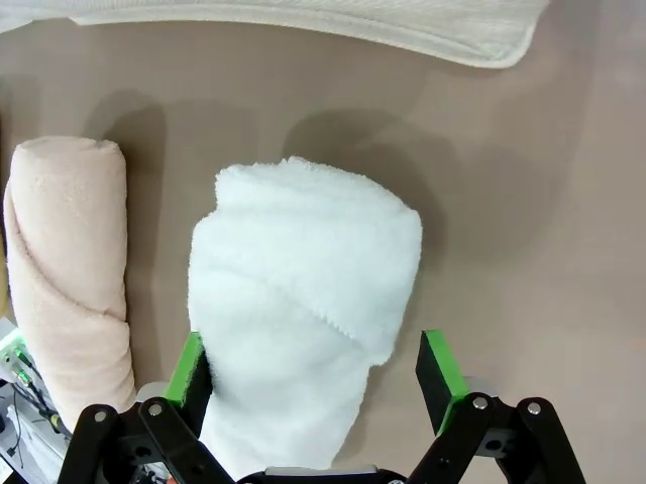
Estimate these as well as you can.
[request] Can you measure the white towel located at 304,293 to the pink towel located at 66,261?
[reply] Roughly 13.5 cm.
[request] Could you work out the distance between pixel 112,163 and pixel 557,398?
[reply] ~27.8 cm
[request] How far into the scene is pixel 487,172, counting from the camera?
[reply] About 14.6 cm from the camera.
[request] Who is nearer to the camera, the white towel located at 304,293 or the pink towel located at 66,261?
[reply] The closer one is the white towel.
